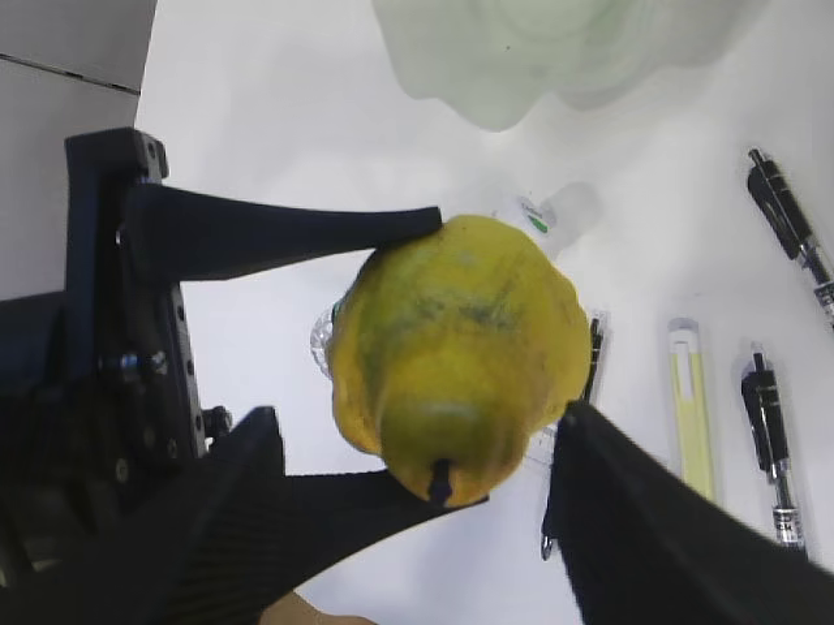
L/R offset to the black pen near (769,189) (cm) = right: 18
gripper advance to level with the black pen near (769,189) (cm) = 21
